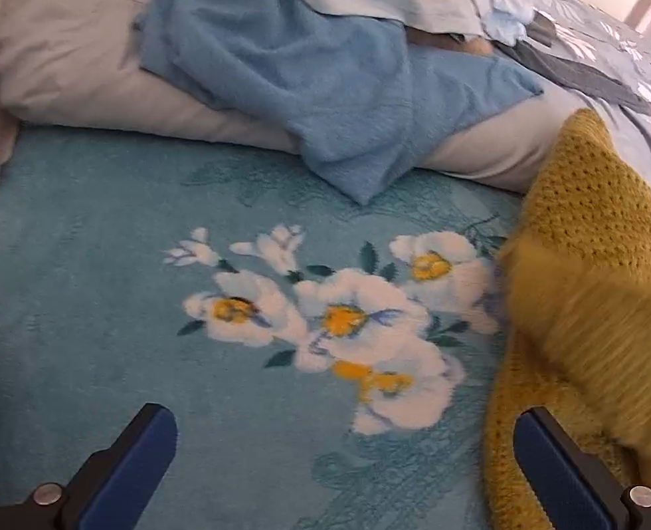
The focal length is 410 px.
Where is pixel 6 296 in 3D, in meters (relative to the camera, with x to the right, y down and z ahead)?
(-0.211, 0.018, 0.208)

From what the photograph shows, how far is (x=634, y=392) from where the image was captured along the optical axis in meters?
0.170

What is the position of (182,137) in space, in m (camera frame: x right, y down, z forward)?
(-0.110, -0.098, 0.289)

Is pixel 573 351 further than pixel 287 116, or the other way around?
pixel 287 116

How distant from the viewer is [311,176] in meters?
0.298

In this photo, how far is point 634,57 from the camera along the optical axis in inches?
26.33

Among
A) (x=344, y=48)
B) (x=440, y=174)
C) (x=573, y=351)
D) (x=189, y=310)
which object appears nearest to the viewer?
(x=573, y=351)

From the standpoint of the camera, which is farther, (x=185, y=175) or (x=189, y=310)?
(x=185, y=175)

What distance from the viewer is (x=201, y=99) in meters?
0.265

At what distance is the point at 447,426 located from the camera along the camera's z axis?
21.8 centimetres

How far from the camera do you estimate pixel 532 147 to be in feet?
1.019

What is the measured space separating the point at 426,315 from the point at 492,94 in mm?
217

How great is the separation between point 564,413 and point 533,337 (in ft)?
0.168

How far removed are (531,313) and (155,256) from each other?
0.233 m

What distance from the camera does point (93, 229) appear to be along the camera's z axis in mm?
246

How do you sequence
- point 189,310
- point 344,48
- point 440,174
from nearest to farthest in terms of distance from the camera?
point 189,310 < point 344,48 < point 440,174

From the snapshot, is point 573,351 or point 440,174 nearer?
point 573,351

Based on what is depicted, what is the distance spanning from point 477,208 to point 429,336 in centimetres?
12.6

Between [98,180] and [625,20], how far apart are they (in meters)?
1.951

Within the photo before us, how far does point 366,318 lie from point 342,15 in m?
0.228

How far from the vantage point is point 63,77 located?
0.794 feet

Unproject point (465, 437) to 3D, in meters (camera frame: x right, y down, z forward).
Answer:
(0.082, 0.101, 0.216)

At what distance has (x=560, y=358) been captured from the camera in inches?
7.97
